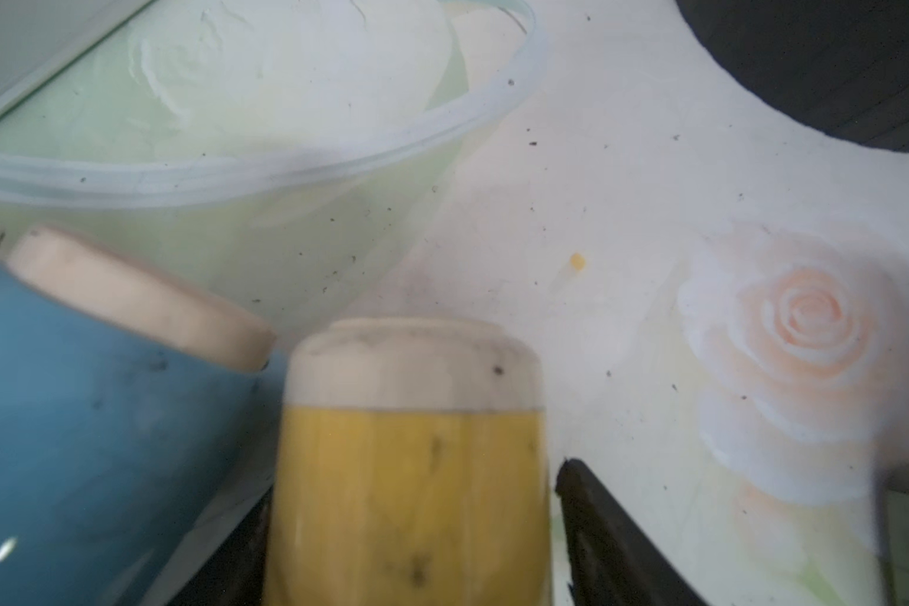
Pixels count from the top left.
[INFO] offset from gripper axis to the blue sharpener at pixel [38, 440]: 0.056 m to the left, 0.042 m up
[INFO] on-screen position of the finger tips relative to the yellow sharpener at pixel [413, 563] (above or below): above
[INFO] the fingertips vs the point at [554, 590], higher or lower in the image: higher
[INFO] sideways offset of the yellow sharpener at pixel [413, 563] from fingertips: 0.004 m to the left
